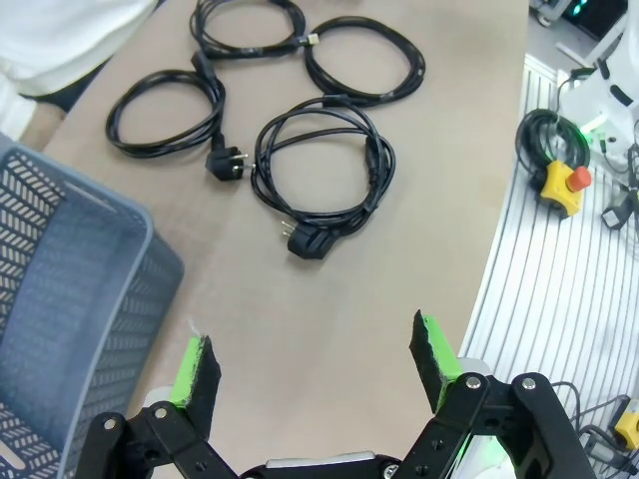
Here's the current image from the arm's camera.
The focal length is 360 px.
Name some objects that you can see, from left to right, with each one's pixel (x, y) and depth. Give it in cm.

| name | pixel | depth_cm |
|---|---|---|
| blue-gray plastic basket | [88, 283] | 35.4 |
| coiled black power cable | [204, 78] | 41.2 |
| coiled black power cable | [214, 49] | 42.5 |
| coiled black power cable | [314, 235] | 36.0 |
| coiled black power cable | [327, 84] | 43.1 |
| coiled black power cable | [543, 137] | 60.4 |

